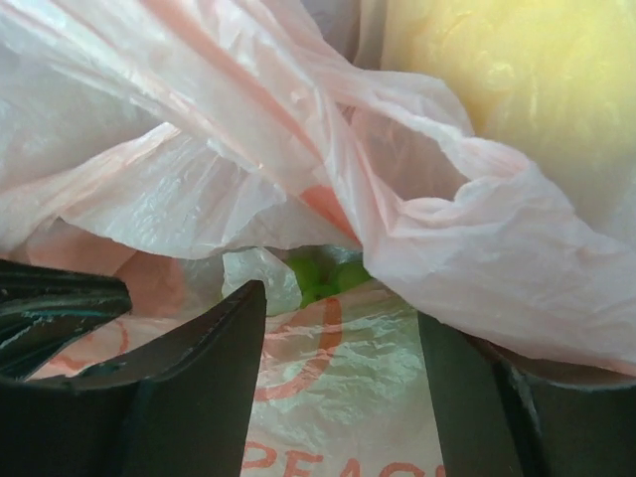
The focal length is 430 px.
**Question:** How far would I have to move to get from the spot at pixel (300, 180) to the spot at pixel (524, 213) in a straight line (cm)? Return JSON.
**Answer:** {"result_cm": 5.6}

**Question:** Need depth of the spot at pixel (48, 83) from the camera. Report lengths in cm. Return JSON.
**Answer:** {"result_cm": 16.4}

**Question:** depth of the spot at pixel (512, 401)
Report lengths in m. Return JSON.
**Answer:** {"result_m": 0.065}

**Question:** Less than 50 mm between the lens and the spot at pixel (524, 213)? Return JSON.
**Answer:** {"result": false}

